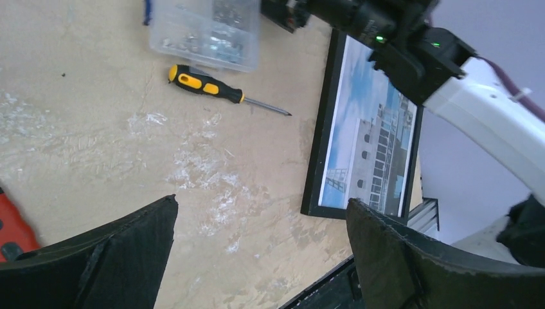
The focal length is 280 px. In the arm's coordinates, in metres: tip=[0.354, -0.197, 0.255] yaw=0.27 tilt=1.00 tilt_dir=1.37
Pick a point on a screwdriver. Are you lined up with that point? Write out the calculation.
Screwdriver: pixel (189, 78)
Going straight down, the gripper lands at: (158, 176)
Offset right in the picture ≈ 0.029 m
Offset up in the picture ≈ 0.119 m
Picture right, in the arm's axes = (cos(yaw), sin(yaw)) = (cos(0.27), sin(0.27)) = (0.964, 0.267)
Picture up, in the arm's axes = (-sin(yaw), cos(yaw)) = (-0.267, 0.964)
Move = offset right * picture right + offset up * picture up = 0.029 * (0.964, 0.267) + 0.119 * (-0.267, 0.964) = (-0.004, 0.122) m
New position = tip + move = (0.354, -0.197) + (-0.004, 0.122) = (0.350, -0.075) m
Distance to move = sqrt((-0.004)^2 + 0.122^2) = 0.122 m
Lined up (within 0.02 m)? 0.122 >= 0.02, so no
